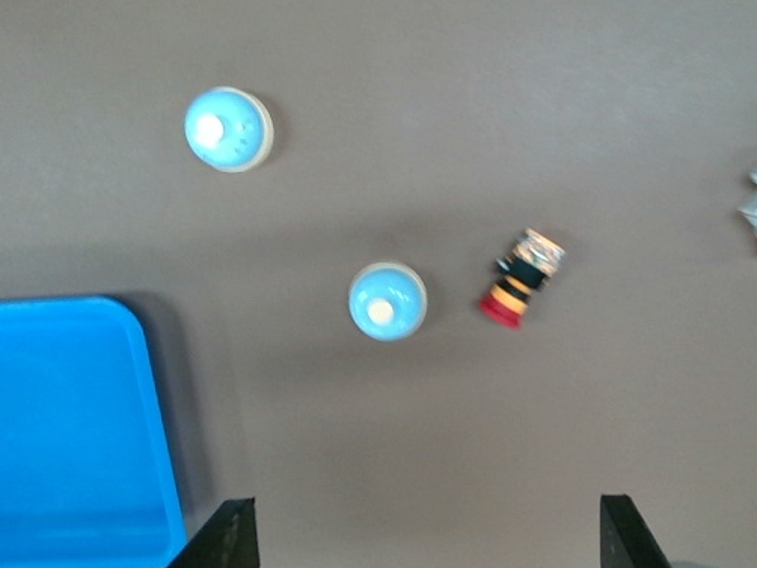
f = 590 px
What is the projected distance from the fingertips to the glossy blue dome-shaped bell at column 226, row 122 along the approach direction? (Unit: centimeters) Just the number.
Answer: 28.8
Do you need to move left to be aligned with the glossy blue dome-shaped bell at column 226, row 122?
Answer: Yes.
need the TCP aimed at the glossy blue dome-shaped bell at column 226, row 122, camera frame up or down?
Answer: up
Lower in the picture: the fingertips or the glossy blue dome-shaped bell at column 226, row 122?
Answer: The fingertips.
